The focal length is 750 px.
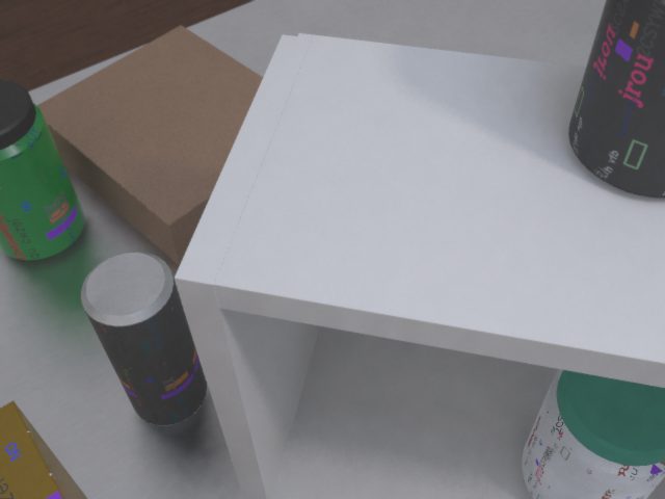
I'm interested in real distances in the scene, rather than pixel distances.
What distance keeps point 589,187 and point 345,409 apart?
0.845 ft

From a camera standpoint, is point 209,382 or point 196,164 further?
point 196,164

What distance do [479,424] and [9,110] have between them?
15.35 inches

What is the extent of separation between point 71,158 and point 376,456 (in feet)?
1.22

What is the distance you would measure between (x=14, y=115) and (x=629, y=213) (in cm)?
41.5

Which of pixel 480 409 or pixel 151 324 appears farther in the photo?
pixel 480 409

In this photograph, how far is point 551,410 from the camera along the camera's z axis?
40.5 centimetres

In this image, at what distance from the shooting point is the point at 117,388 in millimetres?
538

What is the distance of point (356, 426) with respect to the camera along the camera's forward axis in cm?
49.8

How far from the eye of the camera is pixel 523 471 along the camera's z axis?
0.47 meters

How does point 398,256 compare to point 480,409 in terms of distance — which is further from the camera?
point 480,409

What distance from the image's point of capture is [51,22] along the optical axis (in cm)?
214.9

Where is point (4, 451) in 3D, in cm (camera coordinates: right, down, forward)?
(-15.0, 9.2, 34.1)

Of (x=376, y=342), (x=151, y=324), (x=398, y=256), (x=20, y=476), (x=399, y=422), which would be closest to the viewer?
(x=398, y=256)

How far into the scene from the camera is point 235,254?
291 mm

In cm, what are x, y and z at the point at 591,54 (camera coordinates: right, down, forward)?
(10.1, -7.6, 29.2)

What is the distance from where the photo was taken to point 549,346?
10.42 inches

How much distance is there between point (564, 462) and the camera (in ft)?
1.32

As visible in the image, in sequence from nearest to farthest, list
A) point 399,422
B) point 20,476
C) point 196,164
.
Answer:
point 20,476 < point 399,422 < point 196,164

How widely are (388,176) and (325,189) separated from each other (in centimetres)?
2.7

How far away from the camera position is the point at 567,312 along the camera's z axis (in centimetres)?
27.1

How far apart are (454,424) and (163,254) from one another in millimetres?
273

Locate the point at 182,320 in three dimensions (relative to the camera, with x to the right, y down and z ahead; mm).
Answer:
(-91, 43, 456)
